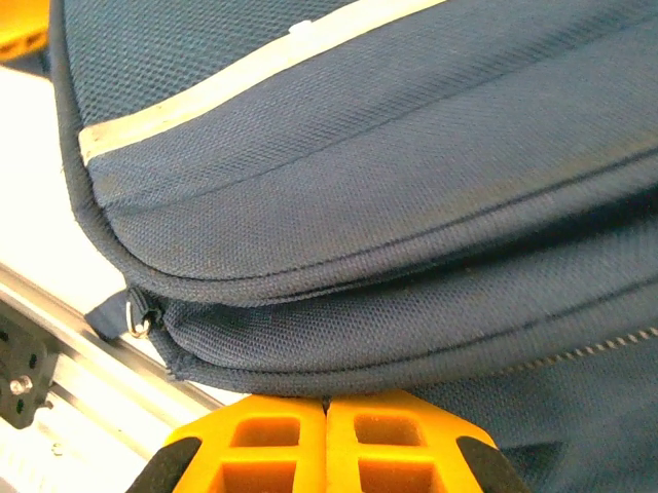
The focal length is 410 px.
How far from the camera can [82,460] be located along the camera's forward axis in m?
0.272

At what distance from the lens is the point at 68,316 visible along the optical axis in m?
0.276

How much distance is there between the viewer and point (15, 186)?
0.291 meters

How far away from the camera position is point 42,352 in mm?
274

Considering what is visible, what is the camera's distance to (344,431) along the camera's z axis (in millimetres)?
64

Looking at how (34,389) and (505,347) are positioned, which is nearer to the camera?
(505,347)

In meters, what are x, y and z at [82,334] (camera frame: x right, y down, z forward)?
(-0.165, 0.061, 0.272)

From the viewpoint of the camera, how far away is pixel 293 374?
8.3 cm

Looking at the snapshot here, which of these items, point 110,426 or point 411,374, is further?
point 110,426

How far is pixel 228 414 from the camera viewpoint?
0.070 meters

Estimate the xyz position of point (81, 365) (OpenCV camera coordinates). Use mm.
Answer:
(-166, 82, 272)

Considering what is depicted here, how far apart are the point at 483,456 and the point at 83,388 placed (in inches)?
11.49

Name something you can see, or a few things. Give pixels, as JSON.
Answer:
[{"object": "small metal ring", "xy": [140, 313]}]

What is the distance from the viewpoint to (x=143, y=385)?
25.4cm

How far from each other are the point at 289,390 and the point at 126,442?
0.238m

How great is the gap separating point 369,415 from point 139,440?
244mm

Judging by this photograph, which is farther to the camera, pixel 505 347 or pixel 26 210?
pixel 26 210
